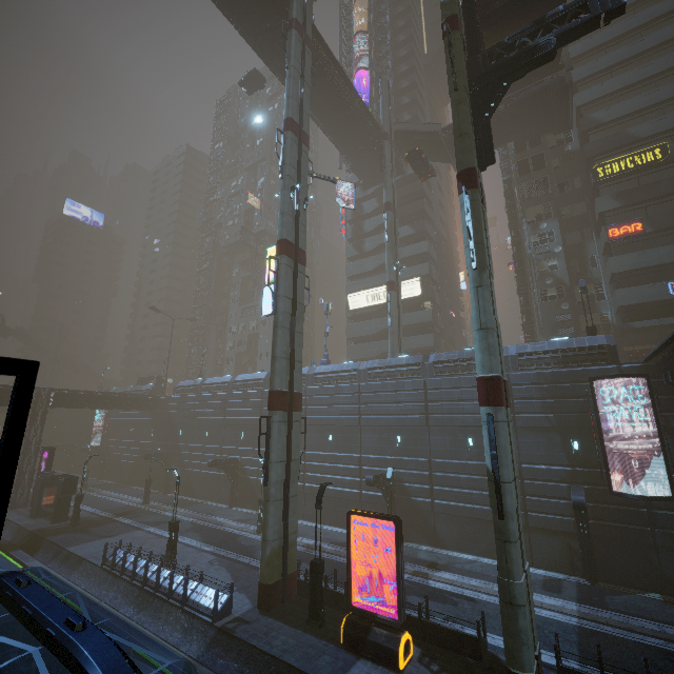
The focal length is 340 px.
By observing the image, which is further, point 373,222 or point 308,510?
point 373,222

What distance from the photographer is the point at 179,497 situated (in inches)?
1554

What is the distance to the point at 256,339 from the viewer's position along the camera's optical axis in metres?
63.1

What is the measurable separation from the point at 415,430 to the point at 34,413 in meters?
39.7

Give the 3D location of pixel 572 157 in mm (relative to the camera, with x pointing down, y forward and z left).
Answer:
(-18832, 35344, -24685)

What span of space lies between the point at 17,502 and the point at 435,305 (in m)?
50.2

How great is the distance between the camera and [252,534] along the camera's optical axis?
2662 cm

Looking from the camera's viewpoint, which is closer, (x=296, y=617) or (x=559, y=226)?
(x=296, y=617)

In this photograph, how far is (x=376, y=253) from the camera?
156 feet

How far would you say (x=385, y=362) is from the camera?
29656mm

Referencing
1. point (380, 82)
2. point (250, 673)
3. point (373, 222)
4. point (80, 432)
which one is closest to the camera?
point (250, 673)

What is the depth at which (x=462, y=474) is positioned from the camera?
78.4ft

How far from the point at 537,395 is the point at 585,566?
964 cm

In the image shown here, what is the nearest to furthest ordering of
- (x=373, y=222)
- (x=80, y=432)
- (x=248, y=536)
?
(x=248, y=536) < (x=373, y=222) < (x=80, y=432)

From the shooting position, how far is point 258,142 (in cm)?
6981

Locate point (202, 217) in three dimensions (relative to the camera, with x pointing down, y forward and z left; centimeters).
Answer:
(-2605, 7344, 2926)

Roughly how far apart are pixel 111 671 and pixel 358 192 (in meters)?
52.7

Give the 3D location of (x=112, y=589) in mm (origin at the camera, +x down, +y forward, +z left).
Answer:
(14115, 18859, 12583)

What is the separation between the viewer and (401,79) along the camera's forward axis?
51.3 metres

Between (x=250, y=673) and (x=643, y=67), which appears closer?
(x=250, y=673)

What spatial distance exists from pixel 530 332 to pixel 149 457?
147 feet

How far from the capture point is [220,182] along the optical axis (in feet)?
240

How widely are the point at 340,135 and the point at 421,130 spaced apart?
925 centimetres
